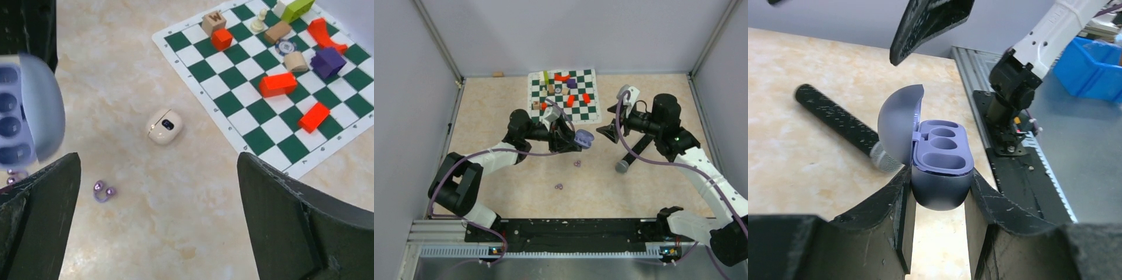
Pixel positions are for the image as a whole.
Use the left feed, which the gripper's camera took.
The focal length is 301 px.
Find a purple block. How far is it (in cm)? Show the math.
Pixel: (327, 61)
Edges: (316, 52), (337, 73)
Size in pixels = √((337 - 316)² + (73 - 52)²) = 30 px
Physical size ≈ 4.9 cm
Distance from the camera = focal length × physical size / size in pixels = 301 × 4.9 / 30 = 49.2 cm
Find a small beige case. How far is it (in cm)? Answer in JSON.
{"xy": [164, 125], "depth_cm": 43.0}
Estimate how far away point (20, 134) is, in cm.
16.8
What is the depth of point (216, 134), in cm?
45.4
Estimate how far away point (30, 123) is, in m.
0.157
